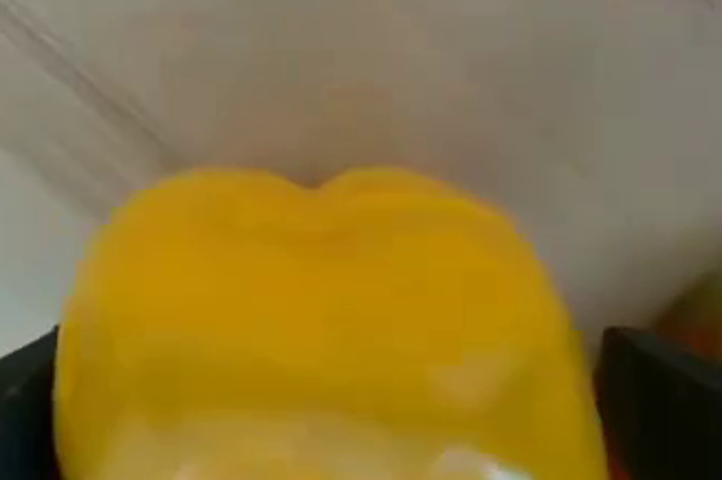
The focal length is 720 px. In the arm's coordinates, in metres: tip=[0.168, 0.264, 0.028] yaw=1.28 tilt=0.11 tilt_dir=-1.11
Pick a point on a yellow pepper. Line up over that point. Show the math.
Yellow pepper: pixel (333, 450)
Going straight down, the gripper lands at: (349, 355)
Offset right in the picture: about -0.002 m
Offset up in the picture: about 0.010 m (measured in the arm's xy plane; from this camera angle, the point appears below the landing spot)
Picture right, in the arm's axes = (cos(yaw), sin(yaw)) = (cos(1.28), sin(1.28)) = (0.287, 0.958)
Picture up, in the arm's axes = (-sin(yaw), cos(yaw)) = (-0.958, 0.287)
Move = offset right * picture right + offset up * picture up = -0.002 * (0.287, 0.958) + 0.010 * (-0.958, 0.287) = (-0.010, 0.001) m
New position = tip + move = (0.168, 0.264) + (-0.010, 0.001) = (0.158, 0.265) m
Distance to move = sqrt((-0.010)^2 + 0.001^2) = 0.010 m
Lined up before the move (within 0.02 m)? 0.010 < 0.02, so yes
